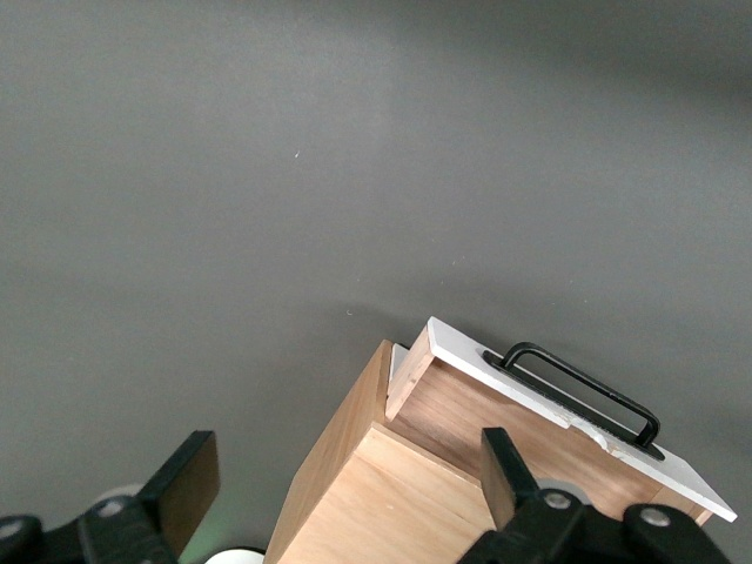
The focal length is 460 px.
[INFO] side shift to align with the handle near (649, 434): right 10.7 inches
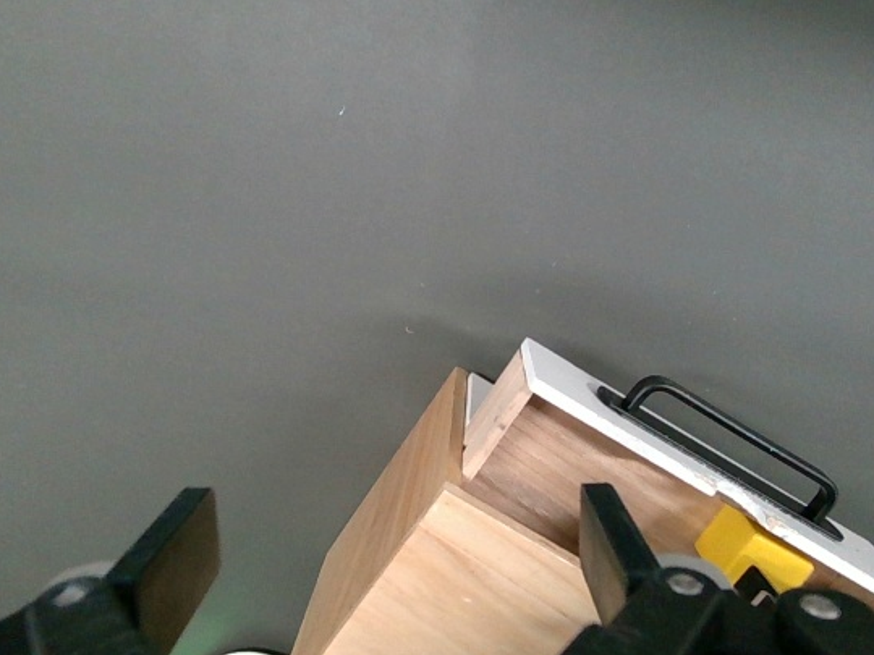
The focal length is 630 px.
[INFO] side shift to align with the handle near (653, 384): right 6.0 inches
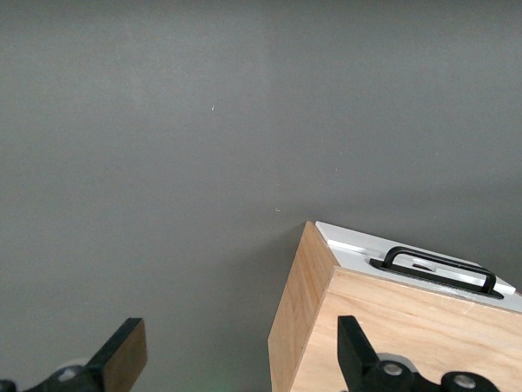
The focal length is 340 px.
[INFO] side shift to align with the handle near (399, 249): right 7.6 inches
